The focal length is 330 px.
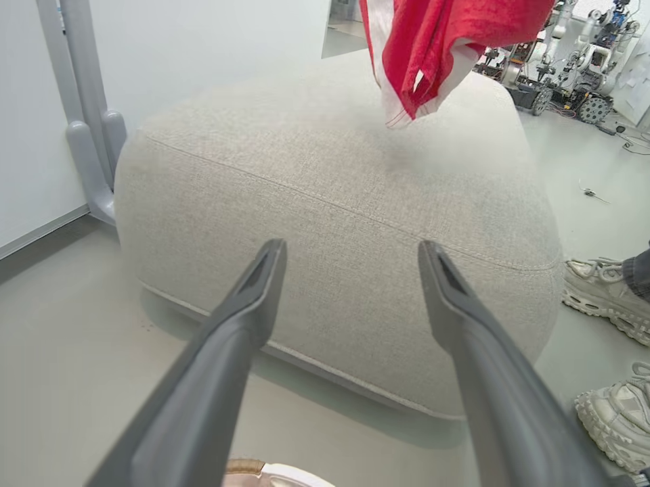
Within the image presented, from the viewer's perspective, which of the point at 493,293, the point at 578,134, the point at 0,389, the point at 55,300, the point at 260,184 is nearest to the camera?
the point at 493,293

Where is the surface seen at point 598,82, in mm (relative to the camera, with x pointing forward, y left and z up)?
(2463, -2182, 1291)

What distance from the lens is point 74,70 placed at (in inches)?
23.11

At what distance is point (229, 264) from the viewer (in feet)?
1.333

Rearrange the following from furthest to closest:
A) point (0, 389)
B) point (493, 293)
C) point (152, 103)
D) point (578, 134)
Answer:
1. point (578, 134)
2. point (152, 103)
3. point (0, 389)
4. point (493, 293)

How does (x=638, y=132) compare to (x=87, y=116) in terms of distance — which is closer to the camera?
(x=87, y=116)

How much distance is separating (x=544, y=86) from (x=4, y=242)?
9.700ft

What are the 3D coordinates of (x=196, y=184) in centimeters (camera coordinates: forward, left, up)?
(38.9, 14.8, 6.8)

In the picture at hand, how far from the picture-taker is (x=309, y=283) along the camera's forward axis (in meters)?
0.371

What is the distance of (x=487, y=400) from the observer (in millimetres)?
63

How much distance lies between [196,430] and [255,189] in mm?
331

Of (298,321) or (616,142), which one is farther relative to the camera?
(616,142)

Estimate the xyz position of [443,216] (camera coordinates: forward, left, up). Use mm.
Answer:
(340, -124, 28)

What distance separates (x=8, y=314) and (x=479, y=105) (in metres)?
0.969

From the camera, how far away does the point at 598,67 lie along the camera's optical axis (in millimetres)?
2434

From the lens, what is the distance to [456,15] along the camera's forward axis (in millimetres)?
275

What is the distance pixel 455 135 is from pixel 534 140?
1.800 m

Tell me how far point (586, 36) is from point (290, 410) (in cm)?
340.6

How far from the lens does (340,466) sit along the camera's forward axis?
457 millimetres

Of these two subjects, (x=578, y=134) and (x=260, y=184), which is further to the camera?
(x=578, y=134)

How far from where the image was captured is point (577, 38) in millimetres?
2439

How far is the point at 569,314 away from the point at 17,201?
3.784 feet

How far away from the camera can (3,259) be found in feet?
2.144
